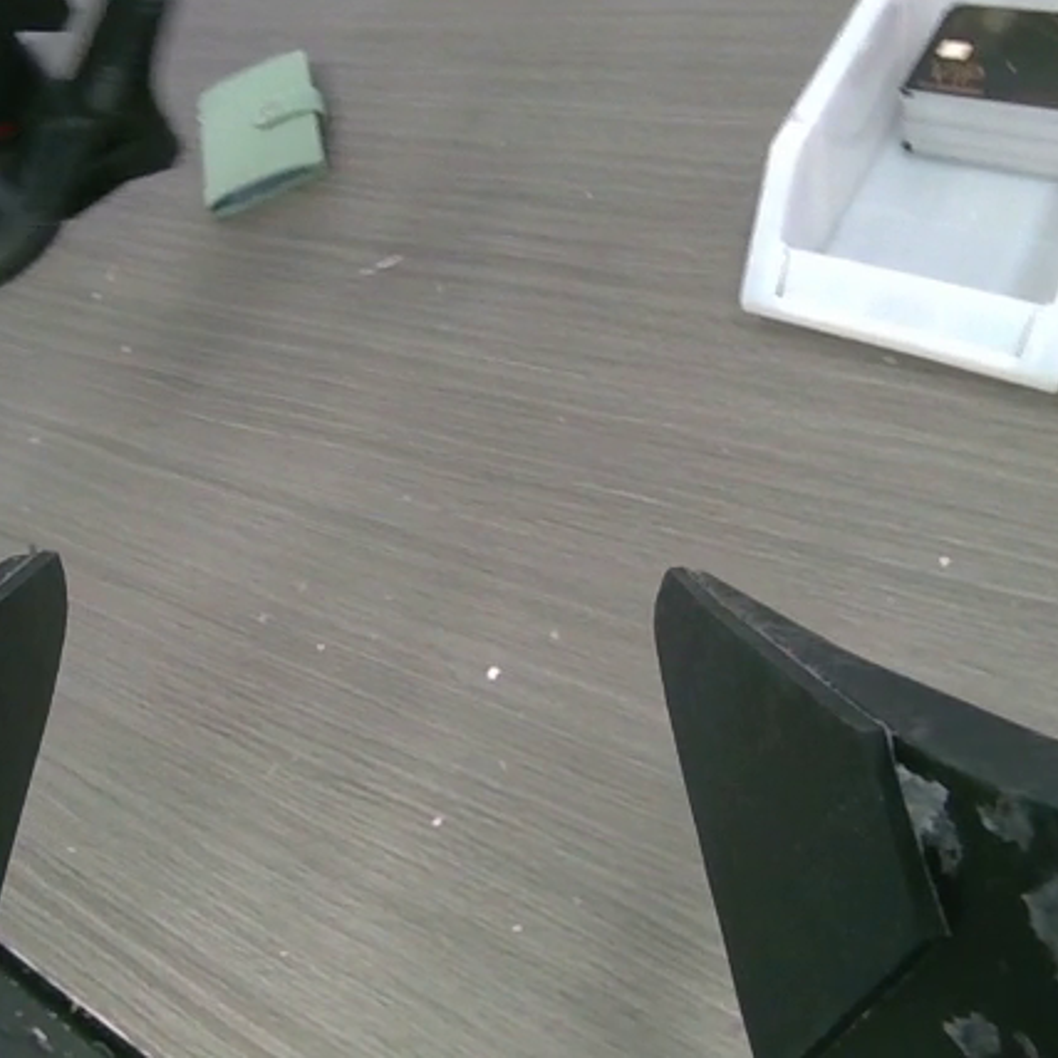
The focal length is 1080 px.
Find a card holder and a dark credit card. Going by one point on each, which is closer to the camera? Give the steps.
Card holder: at (258, 110), depth ≈ 65.3 cm
Dark credit card: at (1017, 55), depth ≈ 43.2 cm
Compare the depths: 43.2 < 65.3
Closer: dark credit card
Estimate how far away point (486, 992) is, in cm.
37.6
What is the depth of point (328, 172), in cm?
62.8
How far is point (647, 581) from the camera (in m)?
0.429
